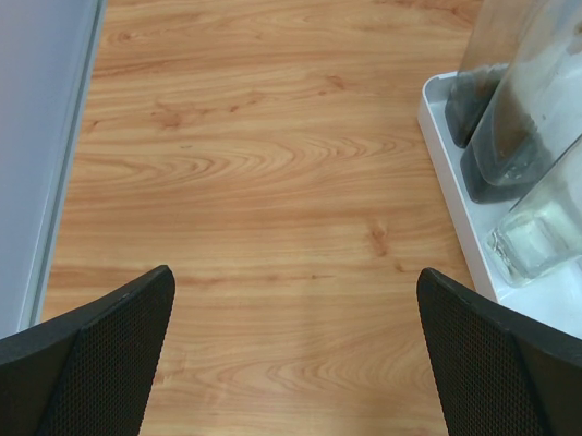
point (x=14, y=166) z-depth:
46.0cm.
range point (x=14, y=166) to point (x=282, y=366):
35.8cm.
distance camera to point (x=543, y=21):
23.7cm.
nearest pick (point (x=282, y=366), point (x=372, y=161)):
Point (x=282, y=366).
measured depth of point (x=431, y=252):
37.8cm.
